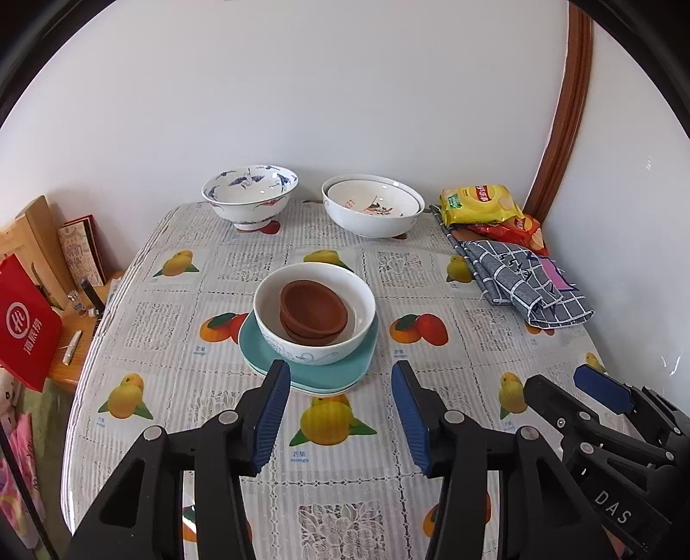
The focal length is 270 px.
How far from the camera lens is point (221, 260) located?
1.303 feet

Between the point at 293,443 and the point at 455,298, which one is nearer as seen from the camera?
the point at 293,443

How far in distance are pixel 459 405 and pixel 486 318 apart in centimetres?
16.5

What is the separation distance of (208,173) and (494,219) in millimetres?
631

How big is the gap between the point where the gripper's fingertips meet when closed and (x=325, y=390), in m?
0.110

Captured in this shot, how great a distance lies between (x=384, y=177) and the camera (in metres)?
0.561

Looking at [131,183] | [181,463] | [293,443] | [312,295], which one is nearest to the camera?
[181,463]

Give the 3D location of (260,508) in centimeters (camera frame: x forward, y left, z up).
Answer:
(18.1, 7.4, -19.2)

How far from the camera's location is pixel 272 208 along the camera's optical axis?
0.418 metres

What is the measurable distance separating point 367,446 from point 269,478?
0.336 ft

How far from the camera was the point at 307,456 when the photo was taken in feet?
0.734

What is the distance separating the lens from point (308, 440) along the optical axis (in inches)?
9.29

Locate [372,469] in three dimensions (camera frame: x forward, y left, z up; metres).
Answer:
(0.221, -0.031, -0.166)

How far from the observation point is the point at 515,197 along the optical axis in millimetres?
615

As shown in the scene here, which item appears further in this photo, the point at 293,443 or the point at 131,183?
the point at 131,183

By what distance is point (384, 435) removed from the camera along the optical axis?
0.246 metres

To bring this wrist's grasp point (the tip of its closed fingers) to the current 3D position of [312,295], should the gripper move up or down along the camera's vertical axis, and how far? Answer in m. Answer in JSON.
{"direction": "up", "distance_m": 0.040}

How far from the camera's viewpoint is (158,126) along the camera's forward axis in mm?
382

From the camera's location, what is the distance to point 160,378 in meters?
0.253

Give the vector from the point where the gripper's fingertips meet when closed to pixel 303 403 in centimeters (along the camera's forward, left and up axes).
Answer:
(13.3, 3.9, -7.5)

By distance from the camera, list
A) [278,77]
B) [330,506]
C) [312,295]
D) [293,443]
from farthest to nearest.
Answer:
[278,77]
[312,295]
[293,443]
[330,506]

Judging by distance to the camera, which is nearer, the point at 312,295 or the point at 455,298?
the point at 312,295

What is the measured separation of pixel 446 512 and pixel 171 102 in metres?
0.671

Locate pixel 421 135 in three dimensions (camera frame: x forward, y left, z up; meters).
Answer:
(0.490, -0.180, 0.367)

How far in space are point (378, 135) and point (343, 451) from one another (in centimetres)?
57.0

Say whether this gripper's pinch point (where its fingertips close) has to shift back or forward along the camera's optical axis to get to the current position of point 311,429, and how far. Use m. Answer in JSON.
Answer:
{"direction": "forward", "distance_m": 0.114}
